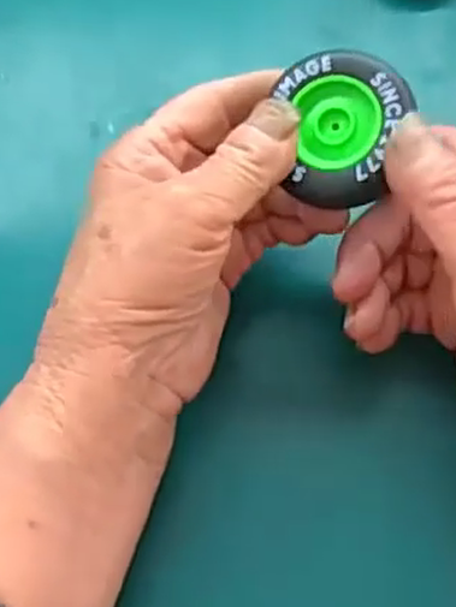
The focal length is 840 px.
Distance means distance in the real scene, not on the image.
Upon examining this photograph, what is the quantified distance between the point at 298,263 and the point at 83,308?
10.5cm

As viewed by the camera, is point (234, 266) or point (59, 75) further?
point (59, 75)

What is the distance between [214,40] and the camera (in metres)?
0.371

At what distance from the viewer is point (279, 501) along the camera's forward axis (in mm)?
305

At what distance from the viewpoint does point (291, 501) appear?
1.002 feet

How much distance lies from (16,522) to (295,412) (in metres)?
0.117

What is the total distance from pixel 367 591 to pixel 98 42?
0.251 metres

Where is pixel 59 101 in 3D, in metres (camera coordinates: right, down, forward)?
(-0.073, -0.088, 0.360)

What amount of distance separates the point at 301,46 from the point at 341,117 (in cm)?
11.3

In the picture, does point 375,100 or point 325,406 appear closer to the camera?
point 375,100

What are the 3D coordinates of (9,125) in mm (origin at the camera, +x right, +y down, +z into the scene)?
(-94, -77, 357)

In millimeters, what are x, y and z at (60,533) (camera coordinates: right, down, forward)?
(-46, 63, 238)

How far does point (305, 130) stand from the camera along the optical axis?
27.1 centimetres

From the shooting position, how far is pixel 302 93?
0.881 ft

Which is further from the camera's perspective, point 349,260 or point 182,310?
point 349,260

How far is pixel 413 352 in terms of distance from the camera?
31.9 centimetres

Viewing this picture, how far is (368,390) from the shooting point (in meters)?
0.317

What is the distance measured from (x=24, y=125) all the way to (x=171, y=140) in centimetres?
11.2

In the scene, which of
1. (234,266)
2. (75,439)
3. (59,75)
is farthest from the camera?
(59,75)

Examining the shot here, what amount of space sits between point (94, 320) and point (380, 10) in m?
0.215

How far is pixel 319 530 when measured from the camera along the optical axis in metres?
0.304

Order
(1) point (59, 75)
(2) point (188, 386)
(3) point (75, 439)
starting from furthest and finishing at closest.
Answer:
(1) point (59, 75), (2) point (188, 386), (3) point (75, 439)

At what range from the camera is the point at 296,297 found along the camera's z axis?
0.320 meters
